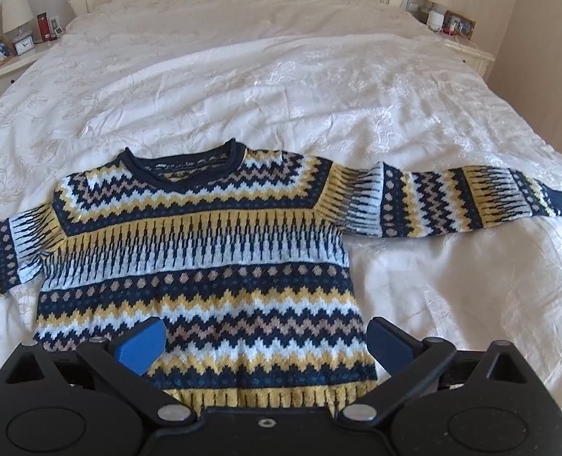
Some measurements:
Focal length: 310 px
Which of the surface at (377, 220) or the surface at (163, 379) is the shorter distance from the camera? surface at (163, 379)
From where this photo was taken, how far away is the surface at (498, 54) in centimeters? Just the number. 163.2
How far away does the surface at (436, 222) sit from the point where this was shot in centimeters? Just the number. 40.1
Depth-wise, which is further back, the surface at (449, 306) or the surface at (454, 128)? surface at (454, 128)
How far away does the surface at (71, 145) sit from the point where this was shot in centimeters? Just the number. 46.0
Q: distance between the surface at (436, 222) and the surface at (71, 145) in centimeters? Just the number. 60.9
